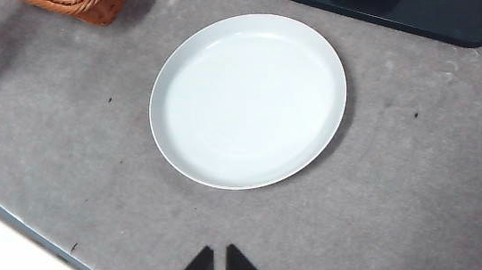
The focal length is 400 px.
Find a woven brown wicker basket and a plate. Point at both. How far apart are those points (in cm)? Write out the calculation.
Woven brown wicker basket: at (98, 5), depth ≈ 43.5 cm
Plate: at (247, 105), depth ≈ 38.6 cm
Difference across the image ≈ 19.4 cm
Depth difference = 43.5 − 38.6 = 4.9 cm
Total distance = √(difference across the image² + depth difference²) = √(19.4² + 4.9²) = 20.0 cm
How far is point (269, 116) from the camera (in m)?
0.376
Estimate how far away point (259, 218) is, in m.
0.346
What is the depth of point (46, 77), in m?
0.469
